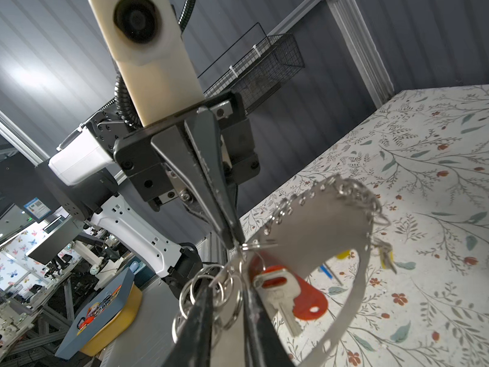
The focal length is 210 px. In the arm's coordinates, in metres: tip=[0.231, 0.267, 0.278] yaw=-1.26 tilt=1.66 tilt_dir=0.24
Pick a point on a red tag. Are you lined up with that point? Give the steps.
Red tag: at (307, 302)
Going straight down, the gripper lands at: (228, 299)
Gap right in the image ≈ 0.025 m
Gap up in the image ≈ 0.014 m
Image right, in the arm's axes = (cos(yaw), sin(yaw)) = (cos(-1.26), sin(-1.26)) = (0.306, -0.952)
Image up, in the arm's axes = (-sin(yaw), cos(yaw)) = (0.952, 0.306)
Move = gap right × image right + gap up × image up = 0.025 × (0.306, -0.952) + 0.014 × (0.952, 0.306) = (0.021, -0.020) m
Goal = tip + move = (0.231, 0.267) + (0.021, -0.020) = (0.252, 0.247) m
Length of the move = √(0.021² + (-0.020)²) = 0.029 m
Lined up (within 0.02 m)? 0.029 ≥ 0.02, so no
